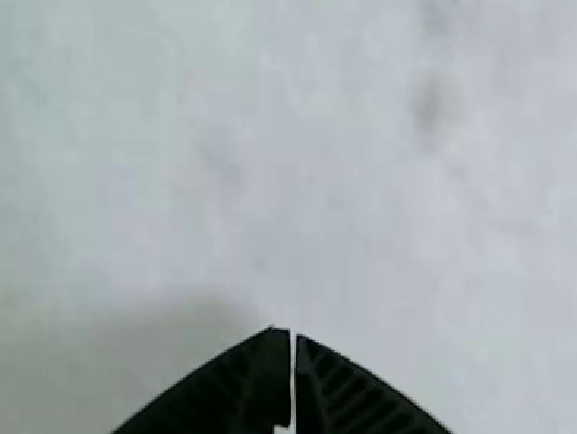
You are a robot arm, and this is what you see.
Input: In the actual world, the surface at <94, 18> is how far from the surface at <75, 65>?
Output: 1.2 cm
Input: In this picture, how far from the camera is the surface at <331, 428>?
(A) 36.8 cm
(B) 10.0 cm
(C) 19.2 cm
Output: B
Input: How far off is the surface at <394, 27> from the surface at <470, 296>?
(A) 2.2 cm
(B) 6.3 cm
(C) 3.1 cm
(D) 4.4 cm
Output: B
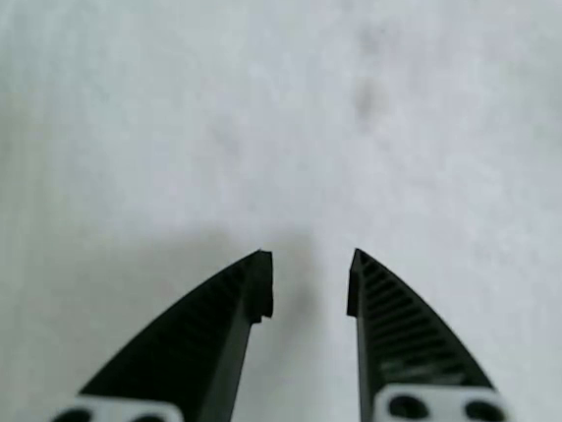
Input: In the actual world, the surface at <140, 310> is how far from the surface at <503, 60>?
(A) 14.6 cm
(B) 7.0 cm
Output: A
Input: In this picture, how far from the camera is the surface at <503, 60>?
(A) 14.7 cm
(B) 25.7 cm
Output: A
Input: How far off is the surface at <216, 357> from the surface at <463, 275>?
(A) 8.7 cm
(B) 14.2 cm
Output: A
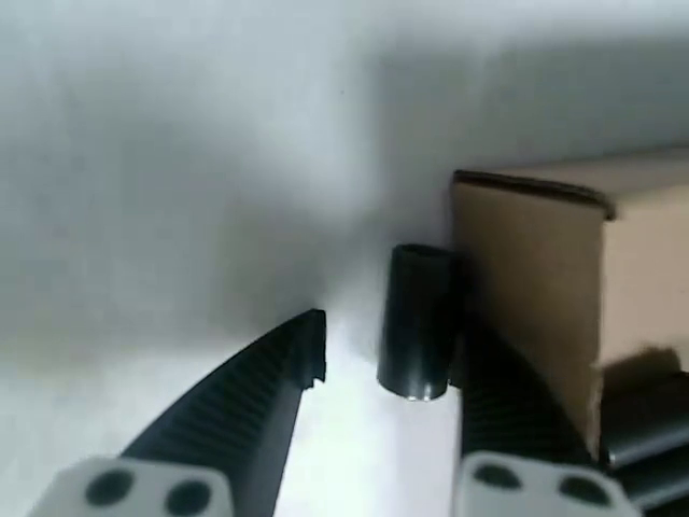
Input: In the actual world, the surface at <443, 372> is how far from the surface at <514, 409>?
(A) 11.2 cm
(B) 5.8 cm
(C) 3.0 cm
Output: C
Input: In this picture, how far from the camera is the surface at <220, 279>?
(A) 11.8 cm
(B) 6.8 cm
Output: A
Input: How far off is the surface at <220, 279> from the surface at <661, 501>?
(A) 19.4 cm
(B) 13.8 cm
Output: B
